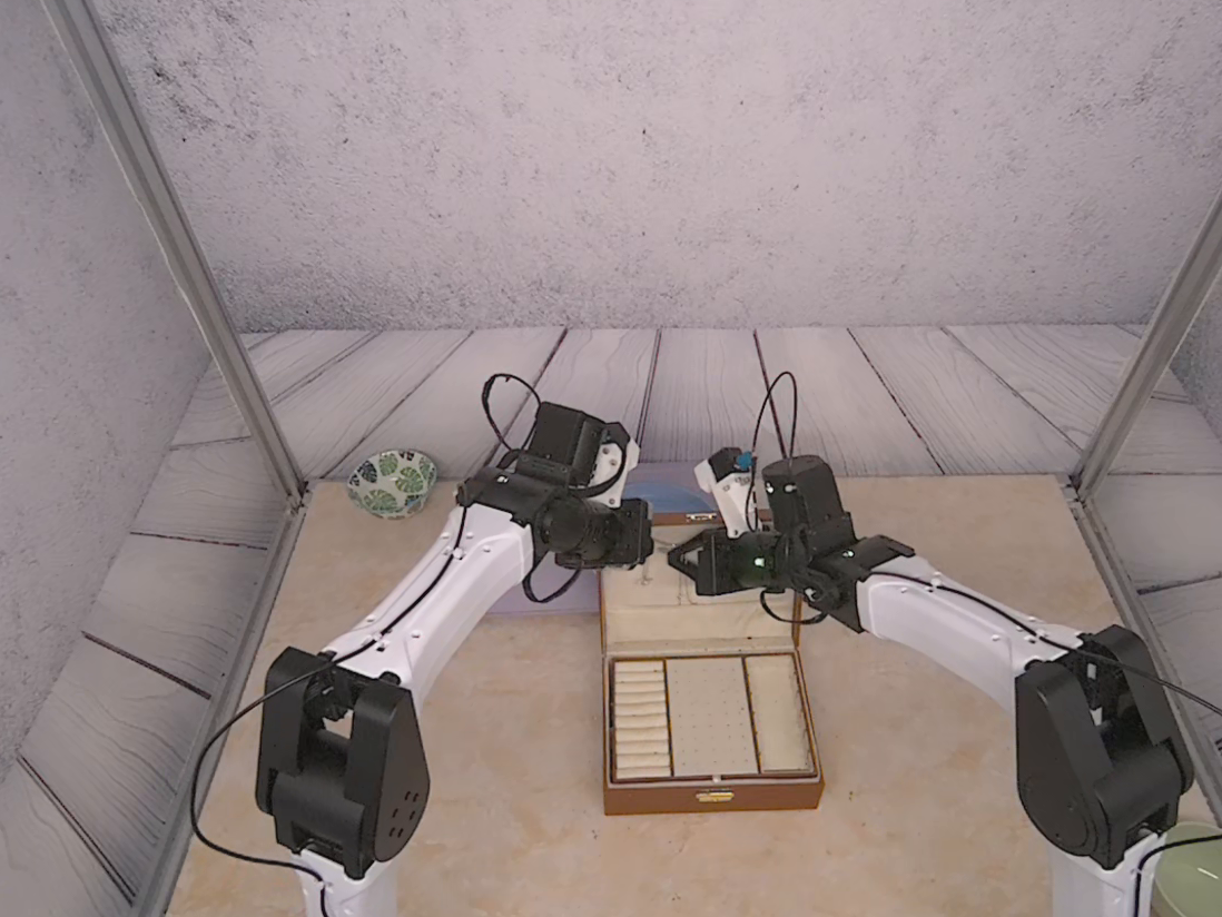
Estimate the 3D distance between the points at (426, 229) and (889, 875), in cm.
87.9
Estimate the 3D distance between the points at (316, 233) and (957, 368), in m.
0.83
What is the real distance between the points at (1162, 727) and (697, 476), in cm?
47.2
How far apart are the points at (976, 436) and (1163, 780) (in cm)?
76.1
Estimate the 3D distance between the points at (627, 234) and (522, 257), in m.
0.13
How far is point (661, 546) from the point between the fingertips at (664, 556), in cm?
1.2
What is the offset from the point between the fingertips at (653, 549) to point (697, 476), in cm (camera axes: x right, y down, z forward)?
4.5, -7.5, -3.6
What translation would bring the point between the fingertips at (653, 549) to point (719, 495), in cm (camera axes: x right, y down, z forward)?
6.7, -5.5, -4.9
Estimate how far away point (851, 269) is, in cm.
101.7
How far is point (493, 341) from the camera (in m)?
1.09
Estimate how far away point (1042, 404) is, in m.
1.17
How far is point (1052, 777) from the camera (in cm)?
53.0
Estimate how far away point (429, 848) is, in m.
0.89
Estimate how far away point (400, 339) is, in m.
1.09
